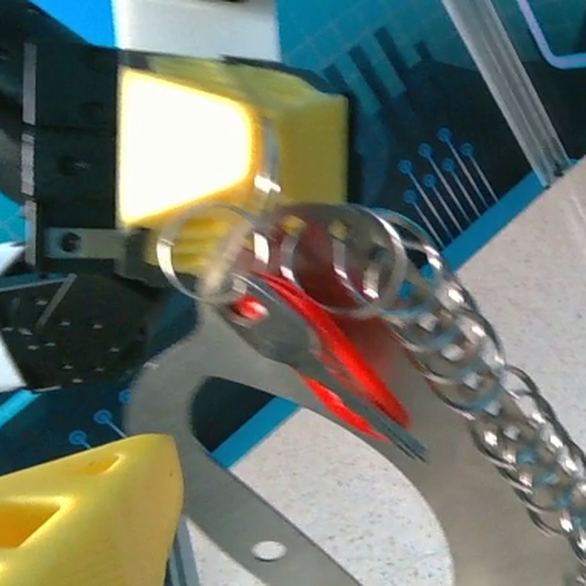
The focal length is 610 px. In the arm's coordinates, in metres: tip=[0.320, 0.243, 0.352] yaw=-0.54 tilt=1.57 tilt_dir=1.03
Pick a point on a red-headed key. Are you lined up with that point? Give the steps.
Red-headed key: at (341, 350)
Where the gripper would land if it went straight down: below the image
Offset right in the image ≈ -0.006 m
Offset up in the image ≈ 0.024 m
Image right, in the arm's axes = (cos(yaw), sin(yaw)) = (cos(-0.54), sin(-0.54)) = (0.858, -0.514)
Image up, in the arm's axes = (-sin(yaw), cos(yaw)) = (0.514, 0.858)
Move = offset right * image right + offset up * image up = -0.006 * (0.858, -0.514) + 0.024 * (0.514, 0.858) = (0.007, 0.024) m
Target = tip + move = (0.320, 0.243) + (0.007, 0.024) = (0.327, 0.267) m
Length of the move = sqrt(0.007^2 + 0.024^2) = 0.025 m
Lined up (within 0.02 m)? 0.025 >= 0.02, so no
